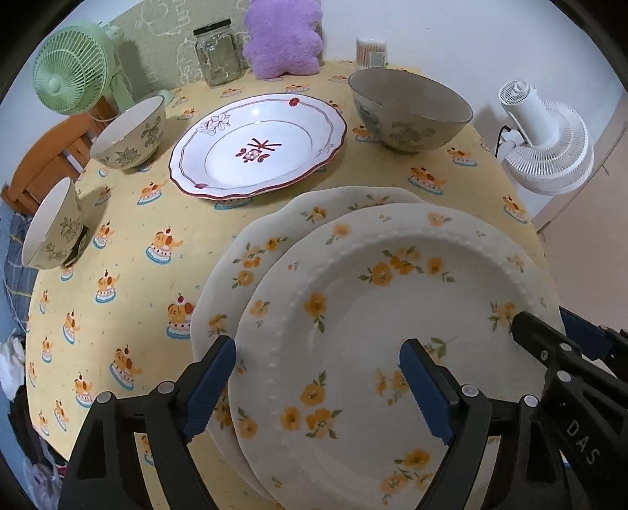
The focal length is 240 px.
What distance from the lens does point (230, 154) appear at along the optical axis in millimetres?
223

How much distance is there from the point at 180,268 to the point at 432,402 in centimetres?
19.7

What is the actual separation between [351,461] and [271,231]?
151mm

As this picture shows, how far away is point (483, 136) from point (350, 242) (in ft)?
2.428

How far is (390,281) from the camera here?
0.145 m

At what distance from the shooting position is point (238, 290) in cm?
14.5

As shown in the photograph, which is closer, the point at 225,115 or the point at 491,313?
the point at 491,313

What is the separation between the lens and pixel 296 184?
0.681 feet

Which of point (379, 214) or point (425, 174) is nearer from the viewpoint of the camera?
point (379, 214)

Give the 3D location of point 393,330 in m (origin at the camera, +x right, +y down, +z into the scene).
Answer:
(0.047, 0.034, 0.139)

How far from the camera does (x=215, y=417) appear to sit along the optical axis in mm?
109

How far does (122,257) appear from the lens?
18.8 cm

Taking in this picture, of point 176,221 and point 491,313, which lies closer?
point 491,313

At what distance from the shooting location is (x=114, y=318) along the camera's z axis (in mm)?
163

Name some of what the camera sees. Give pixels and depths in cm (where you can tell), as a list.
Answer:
- purple plush [284, 37]
- toothpick box [371, 51]
- scalloped plate [274, 232]: 15.4 cm
- glass jar [218, 56]
- beaded plate [392, 334]: 13.8 cm
- large bowl [408, 114]: 14.7 cm

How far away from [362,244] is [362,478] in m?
0.138

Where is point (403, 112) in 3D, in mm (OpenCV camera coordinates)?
(68, -126, 148)

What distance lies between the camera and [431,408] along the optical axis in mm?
71
